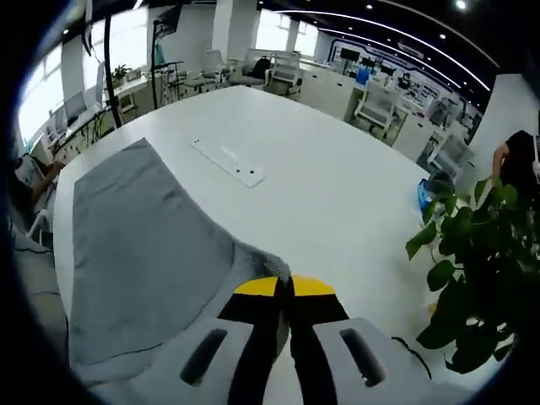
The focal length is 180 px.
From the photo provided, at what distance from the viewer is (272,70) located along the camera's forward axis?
2.26 metres

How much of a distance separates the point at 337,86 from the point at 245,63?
4.977 ft

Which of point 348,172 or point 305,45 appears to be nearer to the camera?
point 348,172

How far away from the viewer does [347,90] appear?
1.96 m

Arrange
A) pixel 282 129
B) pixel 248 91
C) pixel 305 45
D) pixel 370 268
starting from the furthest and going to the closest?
1. pixel 305 45
2. pixel 248 91
3. pixel 282 129
4. pixel 370 268

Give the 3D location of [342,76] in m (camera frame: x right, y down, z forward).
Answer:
(1.107, -2.127, 2.483)

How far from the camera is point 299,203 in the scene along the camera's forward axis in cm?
37.9

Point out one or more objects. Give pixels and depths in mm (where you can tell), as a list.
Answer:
- towel (143,245): 254 mm
- potted plant (472,270)
- flat white plate (224,160): 441 mm
- white table (337,194): 415 mm

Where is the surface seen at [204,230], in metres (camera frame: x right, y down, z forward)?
(-0.137, 0.061, 0.302)

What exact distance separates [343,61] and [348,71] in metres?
0.37

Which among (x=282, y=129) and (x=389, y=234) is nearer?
(x=389, y=234)

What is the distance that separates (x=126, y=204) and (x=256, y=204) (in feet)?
1.02

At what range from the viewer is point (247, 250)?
288 millimetres

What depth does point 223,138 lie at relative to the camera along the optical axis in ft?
1.68

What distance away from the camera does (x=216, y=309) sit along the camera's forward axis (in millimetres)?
215

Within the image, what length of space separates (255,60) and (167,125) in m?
2.60

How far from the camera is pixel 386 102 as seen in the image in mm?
1728

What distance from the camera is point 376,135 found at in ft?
7.23
